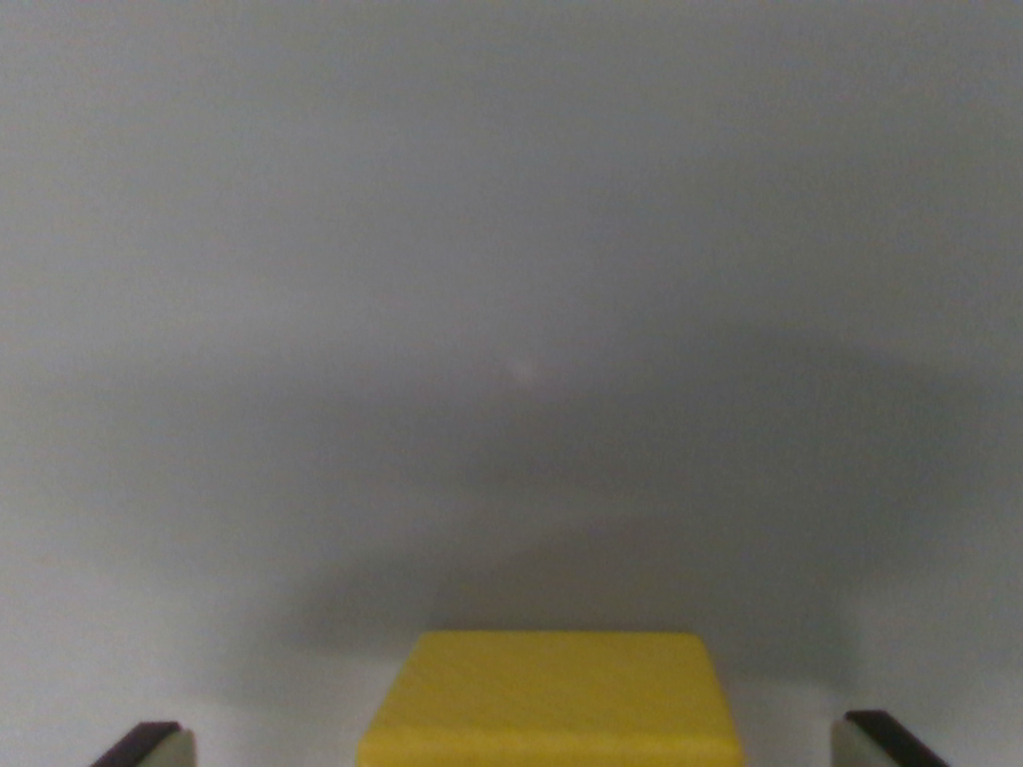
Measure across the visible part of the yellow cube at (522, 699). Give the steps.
Actual span ≈ 4.8 cm
Edge pixels: (386, 699), (726, 699)
Span in pixels = 726 − 386 = 340 px
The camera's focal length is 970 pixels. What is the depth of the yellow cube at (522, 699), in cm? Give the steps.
Distance from the camera = focal length × actual span ÷ span in pixels = 970 × 4.8 ÷ 340 = 13.7 cm
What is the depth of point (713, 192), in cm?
15.8
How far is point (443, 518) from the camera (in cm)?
16.2
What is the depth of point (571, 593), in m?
0.162
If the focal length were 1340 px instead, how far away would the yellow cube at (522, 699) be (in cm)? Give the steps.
Distance from the camera = focal length × actual span ÷ span in pixels = 1340 × 4.8 ÷ 340 = 18.9 cm
